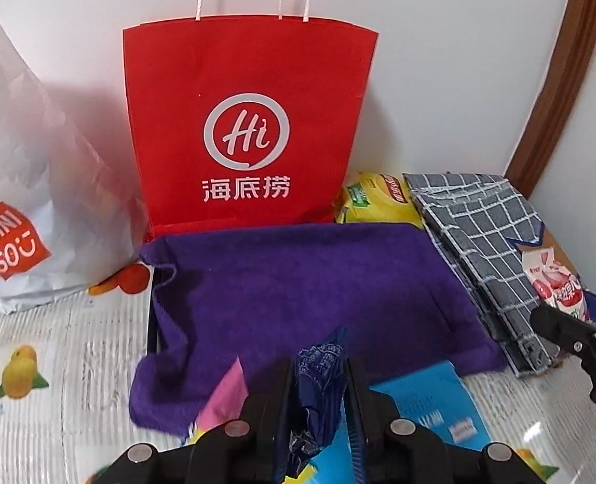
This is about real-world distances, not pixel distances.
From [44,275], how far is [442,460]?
1.233ft

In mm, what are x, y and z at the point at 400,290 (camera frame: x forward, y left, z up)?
(359, -120, -55)

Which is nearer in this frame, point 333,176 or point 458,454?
point 458,454

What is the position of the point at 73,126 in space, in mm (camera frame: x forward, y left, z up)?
(261, 237, 130)

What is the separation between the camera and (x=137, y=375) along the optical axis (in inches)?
8.67

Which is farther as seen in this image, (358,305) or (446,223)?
(446,223)

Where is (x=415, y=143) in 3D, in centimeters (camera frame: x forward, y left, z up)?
(48.9, -19.1, 16.8)

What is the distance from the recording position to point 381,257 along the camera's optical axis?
1.295 ft

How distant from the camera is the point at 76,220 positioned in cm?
26.1

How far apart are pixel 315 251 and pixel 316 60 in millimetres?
222

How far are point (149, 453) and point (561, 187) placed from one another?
2.410 feet

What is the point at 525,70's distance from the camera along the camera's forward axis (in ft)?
1.368

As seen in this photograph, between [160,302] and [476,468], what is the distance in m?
0.280

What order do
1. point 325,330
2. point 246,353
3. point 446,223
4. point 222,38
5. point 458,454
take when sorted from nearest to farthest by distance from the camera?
point 458,454 < point 222,38 < point 246,353 < point 325,330 < point 446,223

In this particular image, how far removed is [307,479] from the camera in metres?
0.157

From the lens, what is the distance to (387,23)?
0.340 m

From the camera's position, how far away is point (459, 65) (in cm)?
40.1

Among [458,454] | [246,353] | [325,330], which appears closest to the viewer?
[458,454]

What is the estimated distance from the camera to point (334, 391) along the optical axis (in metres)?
0.100

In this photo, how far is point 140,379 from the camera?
0.217 meters

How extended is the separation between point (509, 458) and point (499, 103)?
608 millimetres

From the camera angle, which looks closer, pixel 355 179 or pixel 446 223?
pixel 446 223

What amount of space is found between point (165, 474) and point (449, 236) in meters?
0.390
